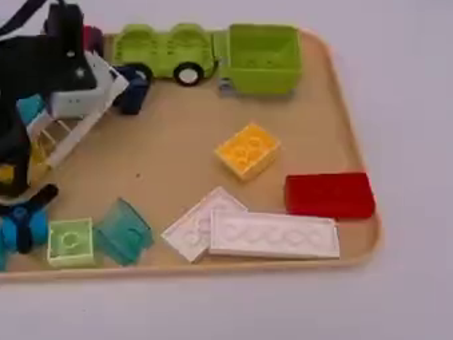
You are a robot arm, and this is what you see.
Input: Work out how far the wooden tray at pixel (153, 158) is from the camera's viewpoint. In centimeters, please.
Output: about 45 centimetres
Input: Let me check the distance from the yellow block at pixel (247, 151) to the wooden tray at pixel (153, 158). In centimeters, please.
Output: about 8 centimetres
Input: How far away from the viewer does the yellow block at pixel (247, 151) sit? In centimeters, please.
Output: about 43 centimetres
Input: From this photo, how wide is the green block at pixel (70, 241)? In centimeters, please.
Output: about 3 centimetres
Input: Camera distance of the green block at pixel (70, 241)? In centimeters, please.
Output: about 38 centimetres
